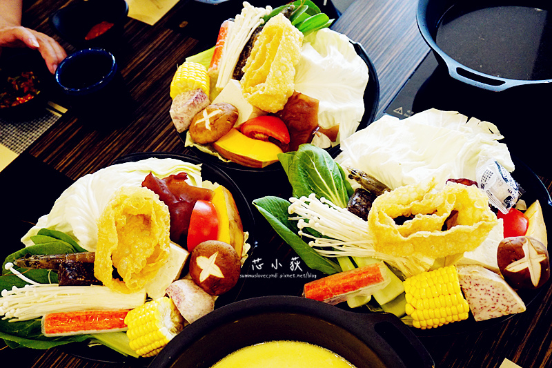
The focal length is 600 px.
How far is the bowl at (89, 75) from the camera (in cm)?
77.5
